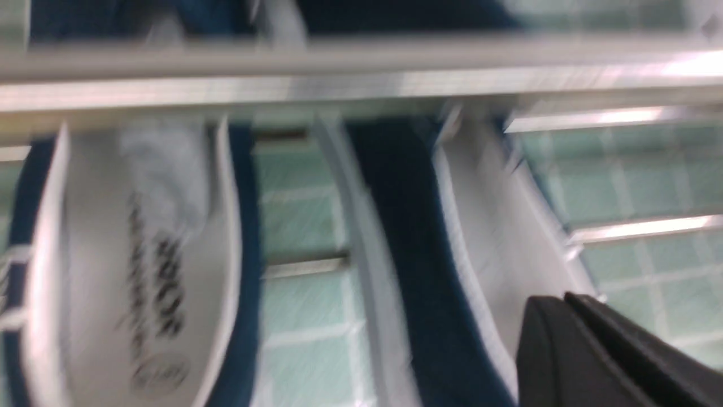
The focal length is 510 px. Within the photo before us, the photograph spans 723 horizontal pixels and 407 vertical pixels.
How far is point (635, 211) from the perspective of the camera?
0.338m

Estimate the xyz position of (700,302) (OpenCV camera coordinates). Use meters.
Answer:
(0.215, 0.059, 0.328)

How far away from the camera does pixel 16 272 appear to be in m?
0.142

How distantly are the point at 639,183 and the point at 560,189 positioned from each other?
0.194 ft

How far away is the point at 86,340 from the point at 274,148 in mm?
167

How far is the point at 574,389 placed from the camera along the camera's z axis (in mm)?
84

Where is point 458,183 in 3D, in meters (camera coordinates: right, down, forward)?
(0.035, -0.010, 0.191)

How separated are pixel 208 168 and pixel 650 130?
0.315 meters

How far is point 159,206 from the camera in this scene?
0.178 m

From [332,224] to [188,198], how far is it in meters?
0.129

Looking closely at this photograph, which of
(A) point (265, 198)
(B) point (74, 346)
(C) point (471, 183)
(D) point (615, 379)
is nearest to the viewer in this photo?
(D) point (615, 379)

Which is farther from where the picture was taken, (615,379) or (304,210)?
(304,210)

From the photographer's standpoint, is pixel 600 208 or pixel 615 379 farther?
pixel 600 208

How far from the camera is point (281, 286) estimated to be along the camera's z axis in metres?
0.283

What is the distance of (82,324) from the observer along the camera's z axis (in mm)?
164

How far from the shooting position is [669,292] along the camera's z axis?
0.326 meters

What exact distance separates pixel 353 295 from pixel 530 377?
18.5 centimetres

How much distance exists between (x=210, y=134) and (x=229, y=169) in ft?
0.067

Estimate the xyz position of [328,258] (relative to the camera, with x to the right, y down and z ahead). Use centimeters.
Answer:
(-2.0, 2.8, 29.2)

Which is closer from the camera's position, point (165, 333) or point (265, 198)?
point (165, 333)

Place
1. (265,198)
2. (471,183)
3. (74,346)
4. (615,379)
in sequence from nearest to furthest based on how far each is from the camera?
1. (615,379)
2. (74,346)
3. (471,183)
4. (265,198)

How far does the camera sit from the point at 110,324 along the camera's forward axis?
0.546ft

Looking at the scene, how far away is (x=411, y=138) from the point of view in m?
0.192
